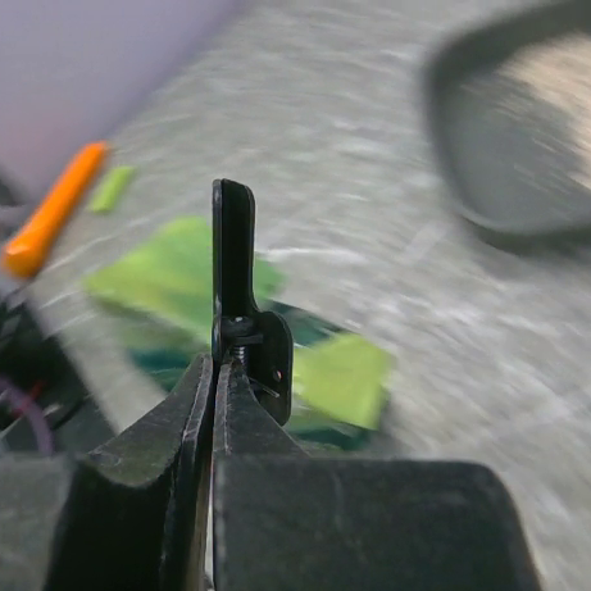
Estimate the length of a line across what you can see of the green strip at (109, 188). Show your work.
Real size ≈ 7.7 cm
Opposite edges: (96, 212), (123, 167)
Size in pixels = sqrt((123 - 96)^2 + (212 - 167)^2) = 52 px
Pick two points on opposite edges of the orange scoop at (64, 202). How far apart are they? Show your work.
Real size ≈ 23.2 cm
Opposite edges: (10, 272), (107, 149)
Size in pixels = sqrt((107 - 10)^2 + (272 - 149)^2) = 157 px
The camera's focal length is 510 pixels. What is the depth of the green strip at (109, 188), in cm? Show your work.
Distance from the camera = focal length * real size / size in pixels = 510 * 7.7 / 52 = 75.5 cm
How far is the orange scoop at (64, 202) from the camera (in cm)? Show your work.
Distance from the camera = focal length * real size / size in pixels = 510 * 23.2 / 157 = 75.4 cm
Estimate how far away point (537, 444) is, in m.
0.384
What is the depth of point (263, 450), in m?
0.080
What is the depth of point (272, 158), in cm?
62.8
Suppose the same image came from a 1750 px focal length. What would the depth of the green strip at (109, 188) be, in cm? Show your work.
Distance from the camera = focal length * real size / size in pixels = 1750 * 7.7 / 52 = 259.1 cm
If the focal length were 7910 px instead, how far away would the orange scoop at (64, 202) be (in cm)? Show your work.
Distance from the camera = focal length * real size / size in pixels = 7910 * 23.2 / 157 = 1168.9 cm
